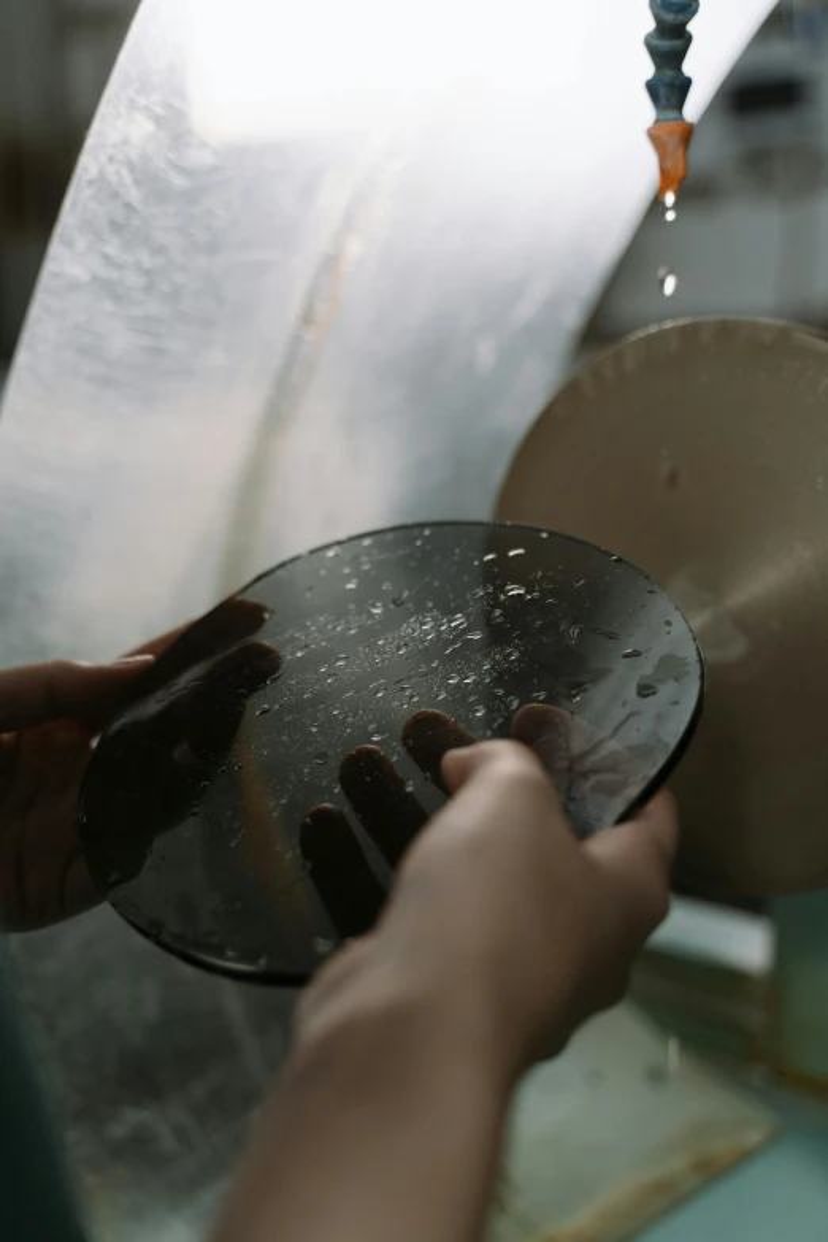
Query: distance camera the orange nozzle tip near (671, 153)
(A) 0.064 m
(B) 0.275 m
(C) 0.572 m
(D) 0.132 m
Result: (C)
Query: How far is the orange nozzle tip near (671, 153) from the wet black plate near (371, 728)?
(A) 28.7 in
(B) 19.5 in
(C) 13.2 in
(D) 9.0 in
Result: (D)
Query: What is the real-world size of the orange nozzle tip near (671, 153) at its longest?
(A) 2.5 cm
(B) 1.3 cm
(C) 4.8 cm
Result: (A)
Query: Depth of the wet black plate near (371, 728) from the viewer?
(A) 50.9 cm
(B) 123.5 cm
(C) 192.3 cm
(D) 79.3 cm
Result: (A)
